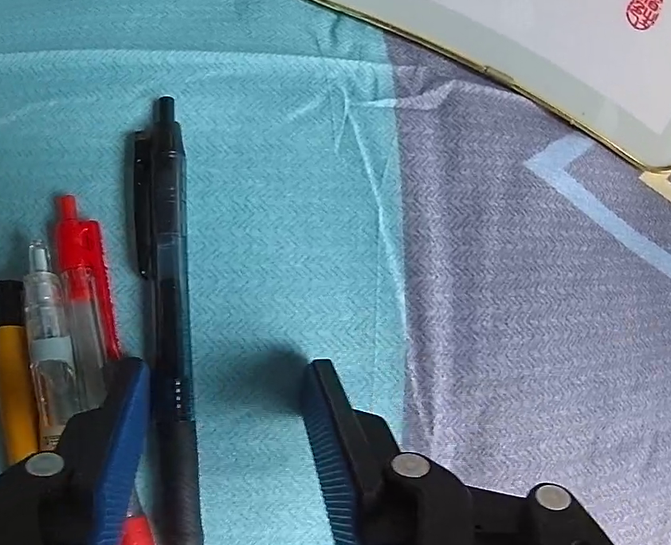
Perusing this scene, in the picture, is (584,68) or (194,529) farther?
(584,68)

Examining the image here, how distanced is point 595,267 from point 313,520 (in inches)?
4.96

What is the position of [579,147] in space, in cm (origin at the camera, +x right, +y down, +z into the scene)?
(9.8, -4.6, 17.1)

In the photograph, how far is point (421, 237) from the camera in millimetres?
148

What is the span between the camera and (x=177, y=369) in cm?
11.8

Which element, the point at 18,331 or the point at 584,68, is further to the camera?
the point at 584,68

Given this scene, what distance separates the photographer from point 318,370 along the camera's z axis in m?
0.116

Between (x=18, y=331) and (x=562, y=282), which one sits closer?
(x=18, y=331)

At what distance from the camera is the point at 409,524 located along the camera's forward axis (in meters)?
0.074

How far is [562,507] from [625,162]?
0.158 m

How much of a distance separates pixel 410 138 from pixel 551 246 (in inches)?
2.39

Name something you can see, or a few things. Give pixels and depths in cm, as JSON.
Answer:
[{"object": "black pen", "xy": [168, 276], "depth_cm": 12.4}]

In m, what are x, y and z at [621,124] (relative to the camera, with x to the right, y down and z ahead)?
(0.118, -0.055, 0.167)

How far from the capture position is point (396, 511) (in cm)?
7.7

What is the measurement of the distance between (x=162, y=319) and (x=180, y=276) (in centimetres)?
1.3

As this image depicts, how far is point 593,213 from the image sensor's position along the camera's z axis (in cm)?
16.7

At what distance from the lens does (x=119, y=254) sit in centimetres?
12.8

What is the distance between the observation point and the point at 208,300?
13.0 centimetres
